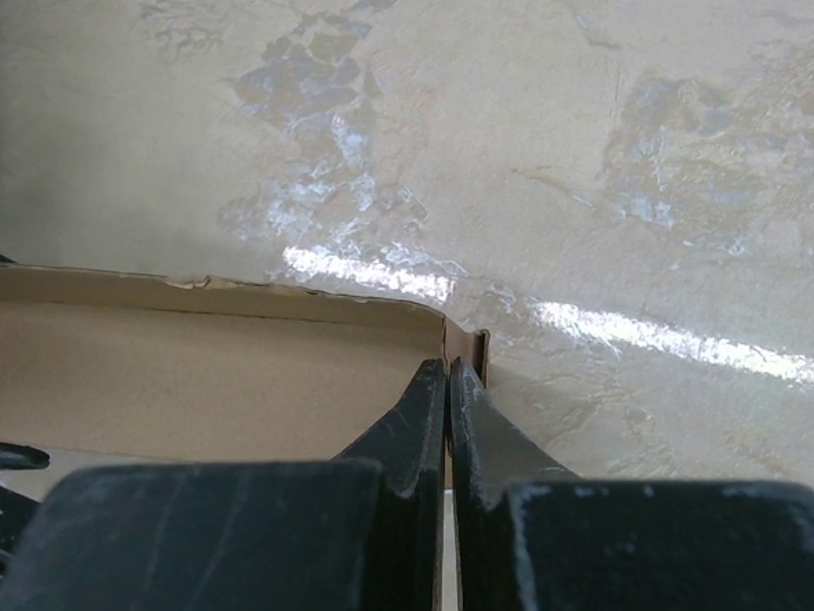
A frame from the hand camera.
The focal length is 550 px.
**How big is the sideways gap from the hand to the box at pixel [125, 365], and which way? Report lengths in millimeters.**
Probably 109 mm left.

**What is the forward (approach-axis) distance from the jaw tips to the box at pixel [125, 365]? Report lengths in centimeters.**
1.9 cm forward.

